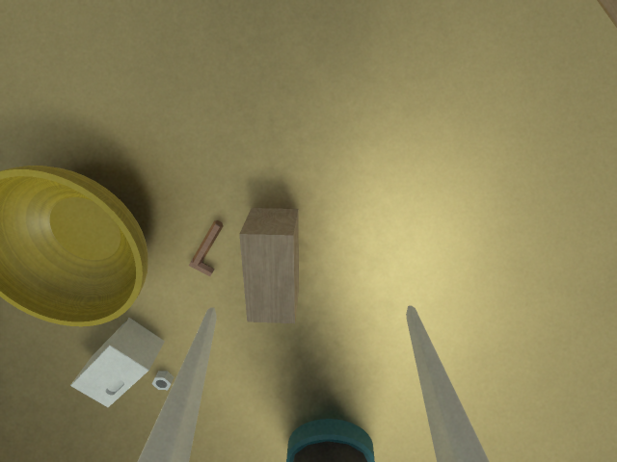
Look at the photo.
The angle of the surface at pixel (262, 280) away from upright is 90°.
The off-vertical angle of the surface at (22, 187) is 44°.
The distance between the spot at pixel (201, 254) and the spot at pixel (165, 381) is 0.15 m.
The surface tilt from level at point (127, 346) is 90°.
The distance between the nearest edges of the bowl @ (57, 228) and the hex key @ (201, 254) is 0.03 m.
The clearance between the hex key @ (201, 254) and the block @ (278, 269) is 0.02 m.
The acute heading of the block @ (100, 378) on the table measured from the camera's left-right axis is 46°.
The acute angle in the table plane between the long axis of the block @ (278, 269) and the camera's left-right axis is 90°.
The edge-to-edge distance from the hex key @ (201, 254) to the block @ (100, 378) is 0.09 m.
